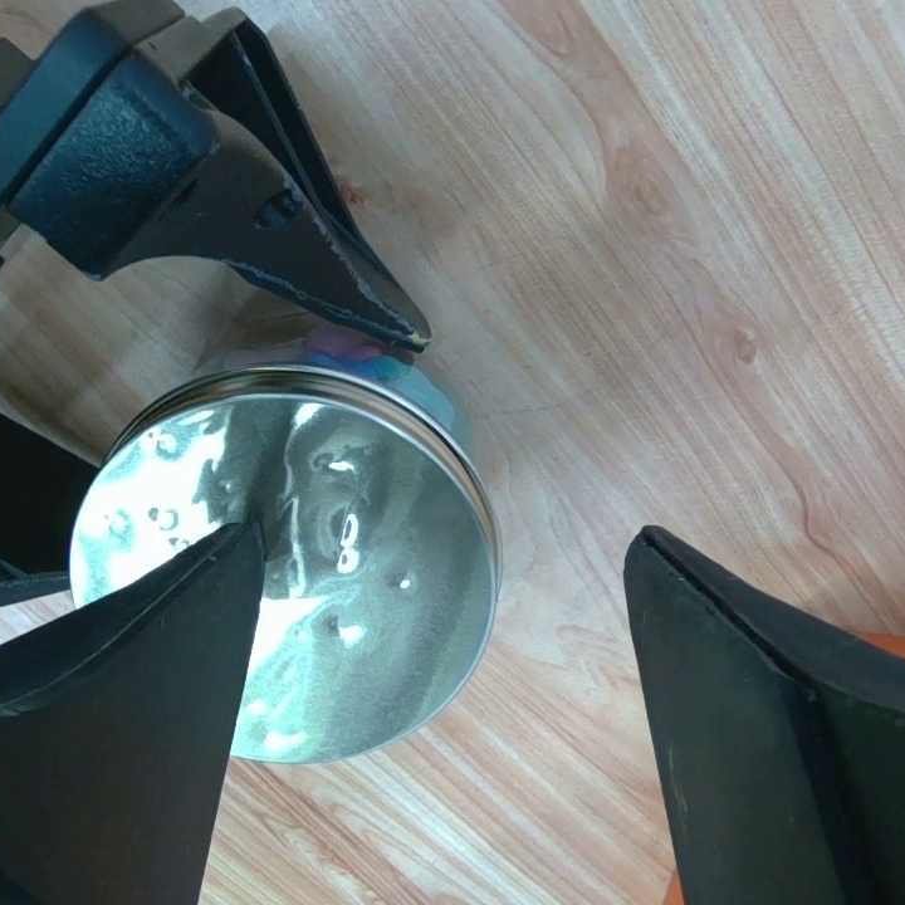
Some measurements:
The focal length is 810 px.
**Question:** Approach-axis distance from fingertips to the round silver lid at (287,448), please. (Unit: centimetres) No need to be exact.
**Answer:** 1

**Question:** Checking alignment with the round silver lid at (287,448): does the arm go left or right?
**Answer:** left

